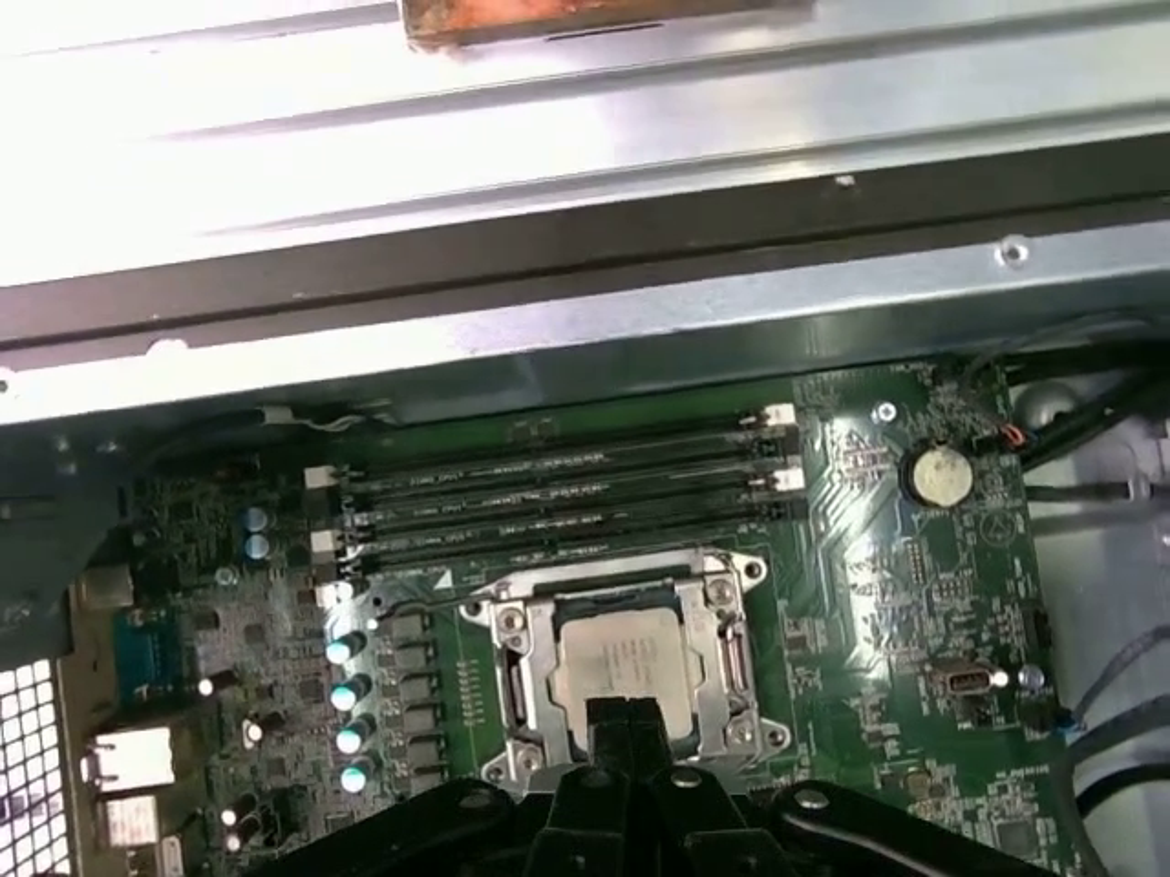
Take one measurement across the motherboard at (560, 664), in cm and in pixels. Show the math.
True span: about 28.0 cm
Endpoints: (194, 705), (1043, 612)
Span in the image = sqrt((1043 - 194)^2 + (705 - 612)^2) = 854 px
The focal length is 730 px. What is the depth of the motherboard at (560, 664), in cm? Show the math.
Distance = focal length * true span / span in the image = 730 * 28.0 / 854 = 23.9 cm
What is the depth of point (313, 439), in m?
0.24
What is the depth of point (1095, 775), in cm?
24.8
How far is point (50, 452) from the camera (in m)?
0.17
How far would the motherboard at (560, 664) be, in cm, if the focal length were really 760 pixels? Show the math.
Distance = focal length * true span / span in the image = 760 * 28.0 / 854 = 24.9 cm
